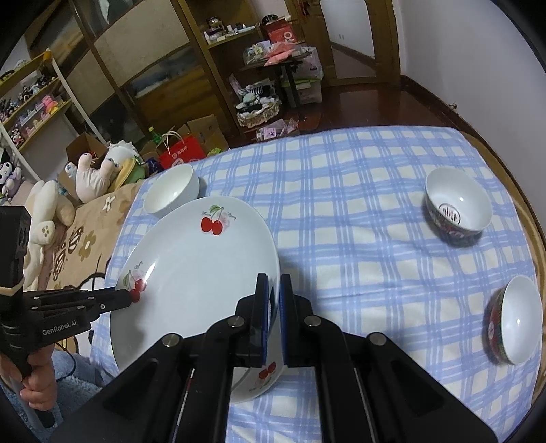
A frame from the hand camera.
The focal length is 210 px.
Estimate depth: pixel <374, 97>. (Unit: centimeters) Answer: approximately 133.8 centimeters
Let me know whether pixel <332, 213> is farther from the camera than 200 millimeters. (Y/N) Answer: Y
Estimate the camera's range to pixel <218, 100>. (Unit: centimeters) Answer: approximately 116.6 centimeters
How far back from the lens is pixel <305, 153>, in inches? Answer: approximately 15.4 inches
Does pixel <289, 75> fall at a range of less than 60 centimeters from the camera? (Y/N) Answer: N
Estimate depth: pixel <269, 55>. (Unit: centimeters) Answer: approximately 82.4 centimeters
